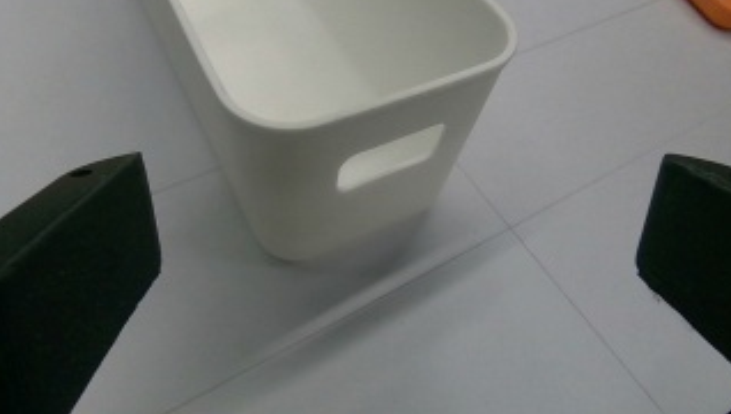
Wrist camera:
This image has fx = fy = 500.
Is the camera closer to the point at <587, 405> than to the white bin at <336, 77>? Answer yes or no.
yes
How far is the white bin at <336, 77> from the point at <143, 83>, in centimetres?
The actual distance between the white bin at <336, 77> and the point at <143, 83> is close to 10.1 centimetres.
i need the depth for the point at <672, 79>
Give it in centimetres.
In camera coordinates, the point at <672, 79> has a depth of 29.8 centimetres.
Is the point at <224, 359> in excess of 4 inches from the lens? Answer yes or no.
yes
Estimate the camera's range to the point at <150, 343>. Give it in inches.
The estimated depth of the point at <150, 343> from the camera is 7.4 inches.
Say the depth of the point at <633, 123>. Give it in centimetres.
From the viewpoint of this photo, the point at <633, 123> is 27.6 centimetres away.
